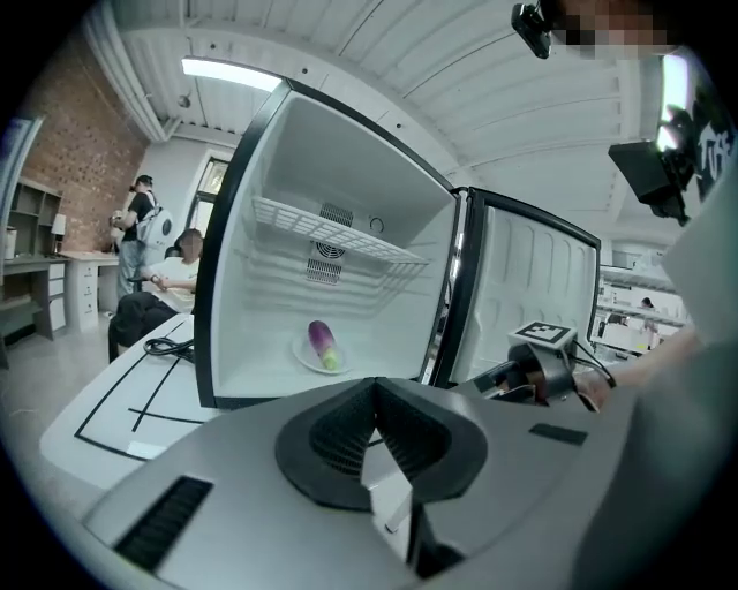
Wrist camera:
Please tell me the depth of the point at x=371, y=271 as seen from the camera. (in meters) No need to be exact. The depth is 0.49 m.
Please tell me the depth of the eggplant at x=323, y=342 as seen from the camera. (in meters) No need to be exact. The depth is 0.32 m.
Please tell me the depth of the point at x=502, y=178 as seen from the camera. (in meters) No need to be exact. The depth is 1.79 m.
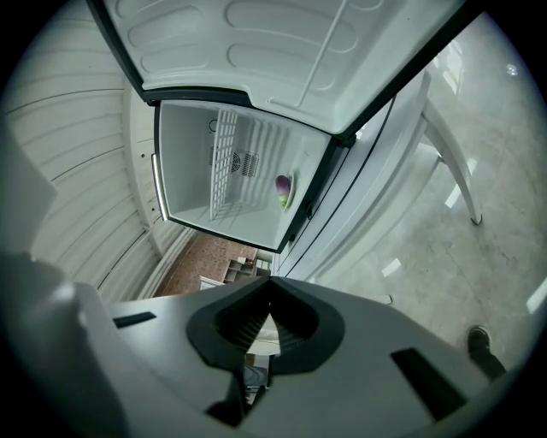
Please tell me the depth of the eggplant at x=283, y=185 as seen from the camera. (in meters) No need to be exact. The depth is 0.40 m.
Please tell me the depth of the point at x=261, y=270 as seen from the camera. (in meters) No need to be exact. The depth is 2.68 m.
Please tell me the depth of the point at x=339, y=171 as seen from the camera. (in meters) No need to be exact. The depth is 0.26 m.
